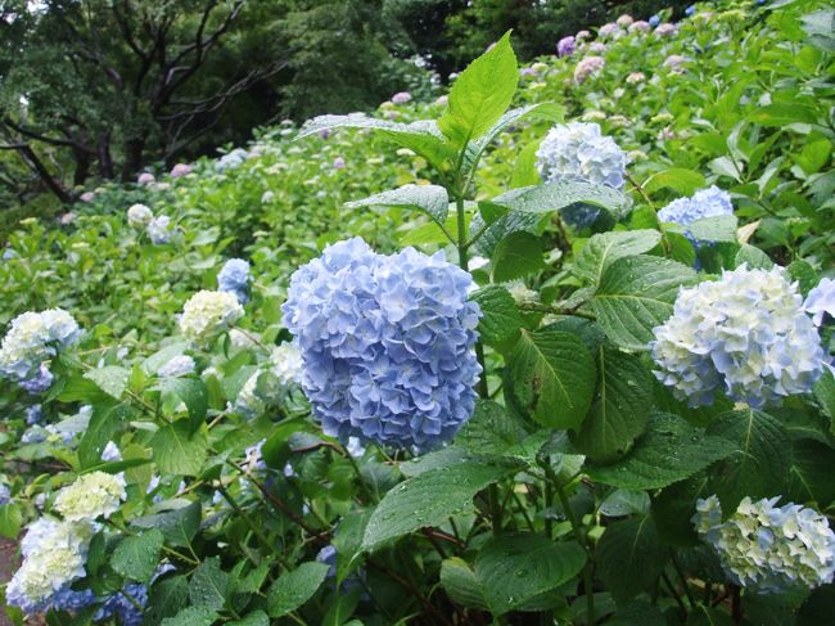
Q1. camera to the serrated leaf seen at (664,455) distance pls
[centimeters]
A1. 89.9cm.

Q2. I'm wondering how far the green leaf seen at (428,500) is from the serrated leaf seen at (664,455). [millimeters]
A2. 210mm.

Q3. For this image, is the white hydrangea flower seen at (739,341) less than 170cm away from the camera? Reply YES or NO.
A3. YES.

